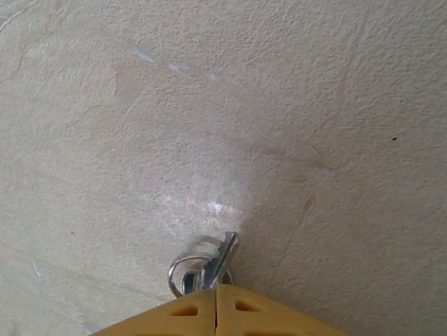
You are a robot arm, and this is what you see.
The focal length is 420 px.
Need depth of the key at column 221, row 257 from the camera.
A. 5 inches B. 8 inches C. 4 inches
C.
